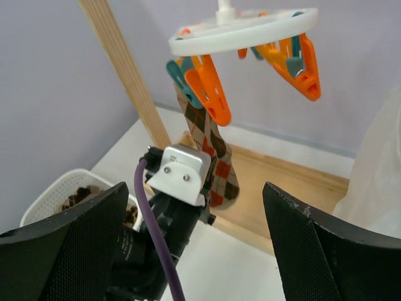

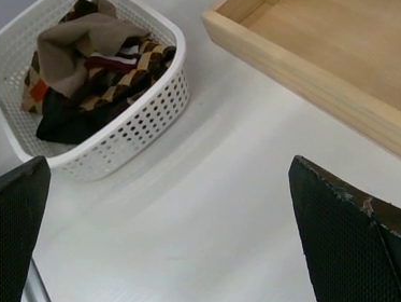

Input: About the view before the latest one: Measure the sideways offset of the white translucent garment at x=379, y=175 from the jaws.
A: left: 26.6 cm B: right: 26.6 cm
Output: B: right: 26.6 cm
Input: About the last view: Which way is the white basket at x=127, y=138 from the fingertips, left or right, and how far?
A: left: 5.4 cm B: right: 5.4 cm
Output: A: left: 5.4 cm
